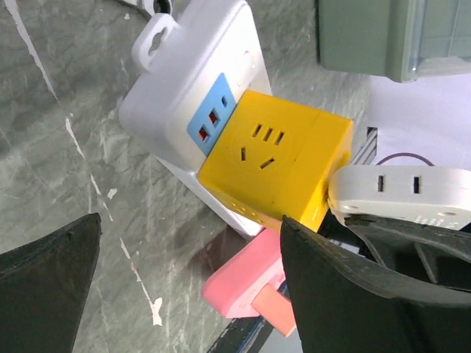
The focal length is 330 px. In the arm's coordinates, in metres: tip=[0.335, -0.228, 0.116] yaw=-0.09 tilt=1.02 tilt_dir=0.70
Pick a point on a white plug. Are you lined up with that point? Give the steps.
White plug: at (421, 195)
Going straight down, the gripper lands at: (75, 185)
Gap right in the picture ≈ 0.049 m
Gap up in the picture ≈ 0.017 m (measured parallel to the ground, though from here the point appears below the landing spot)
Picture right, in the arm's axes = (cos(yaw), sin(yaw)) = (cos(-0.09), sin(-0.09)) = (0.996, -0.090)
Picture up, in the arm's axes = (-sin(yaw), cos(yaw)) = (0.090, 0.996)
Move = gap right * picture right + gap up * picture up = 0.049 * (0.996, -0.090) + 0.017 * (0.090, 0.996) = (0.050, 0.013) m
Goal = tip + move = (0.335, -0.228) + (0.050, 0.013) = (0.385, -0.215) m
Length of the move = sqrt(0.050^2 + 0.013^2) = 0.052 m
Lined up (within 0.02 m)? 0.052 >= 0.02, so no
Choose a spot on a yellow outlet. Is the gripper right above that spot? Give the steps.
Yellow outlet: at (282, 145)
Going straight down, the gripper lands at: (75, 185)
Gap right in the picture ≈ 0.040 m
Gap up in the picture ≈ 0.033 m
Picture right, in the arm's axes = (cos(yaw), sin(yaw)) = (cos(-0.09), sin(-0.09)) = (0.996, -0.090)
Picture up, in the arm's axes = (-sin(yaw), cos(yaw)) = (0.090, 0.996)
Move = gap right * picture right + gap up * picture up = 0.040 * (0.996, -0.090) + 0.033 * (0.090, 0.996) = (0.043, 0.029) m
Goal = tip + move = (0.335, -0.228) + (0.043, 0.029) = (0.378, -0.199) m
Length of the move = sqrt(0.043^2 + 0.029^2) = 0.052 m
Lined up (within 0.02 m)? 0.052 >= 0.02, so no
